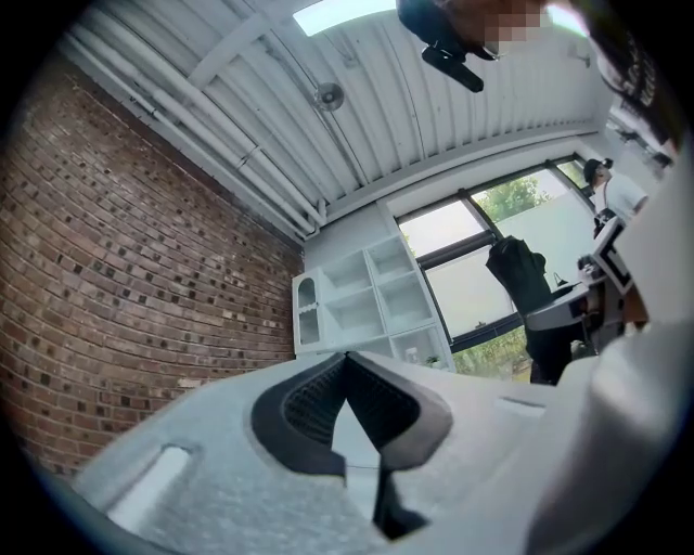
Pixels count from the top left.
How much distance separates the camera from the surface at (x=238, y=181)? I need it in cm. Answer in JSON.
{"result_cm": 109.6}

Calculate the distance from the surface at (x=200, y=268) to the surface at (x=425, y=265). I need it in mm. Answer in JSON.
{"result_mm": 1844}

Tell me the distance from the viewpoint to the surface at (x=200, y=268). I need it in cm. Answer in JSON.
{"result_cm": 79.6}

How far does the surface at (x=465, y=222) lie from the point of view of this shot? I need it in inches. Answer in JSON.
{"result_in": 61.1}

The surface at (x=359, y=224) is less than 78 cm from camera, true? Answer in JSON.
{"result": false}

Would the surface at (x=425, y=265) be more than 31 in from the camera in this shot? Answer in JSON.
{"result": true}

